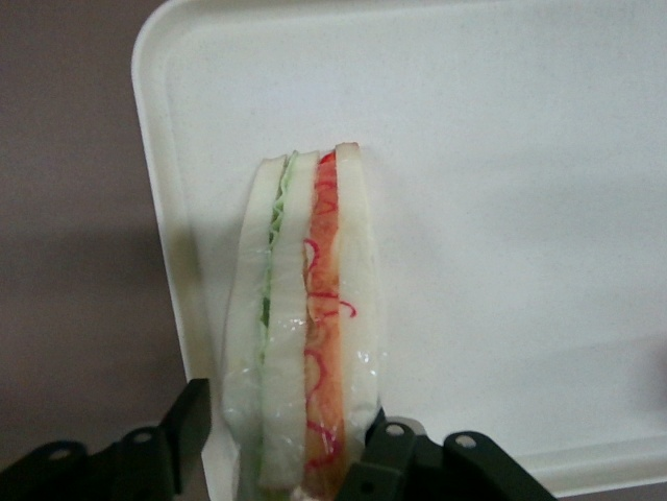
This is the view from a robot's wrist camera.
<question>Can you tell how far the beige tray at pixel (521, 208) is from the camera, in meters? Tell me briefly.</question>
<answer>In this image, the depth of the beige tray at pixel (521, 208) is roughly 0.206 meters.</answer>
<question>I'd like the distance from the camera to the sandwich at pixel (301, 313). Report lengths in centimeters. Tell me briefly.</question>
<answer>The sandwich at pixel (301, 313) appears at a camera distance of 12.0 centimeters.</answer>
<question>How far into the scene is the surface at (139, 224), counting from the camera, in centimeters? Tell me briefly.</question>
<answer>The surface at (139, 224) appears at a camera distance of 19.8 centimeters.</answer>
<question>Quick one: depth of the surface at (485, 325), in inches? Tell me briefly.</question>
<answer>From the lens, the surface at (485, 325) is about 8.5 inches away.</answer>
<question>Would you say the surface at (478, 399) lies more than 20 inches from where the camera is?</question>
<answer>No.</answer>
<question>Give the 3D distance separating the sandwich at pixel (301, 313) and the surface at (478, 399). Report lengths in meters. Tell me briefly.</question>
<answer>Straight-line distance, the sandwich at pixel (301, 313) to the surface at (478, 399): 0.148 meters.</answer>
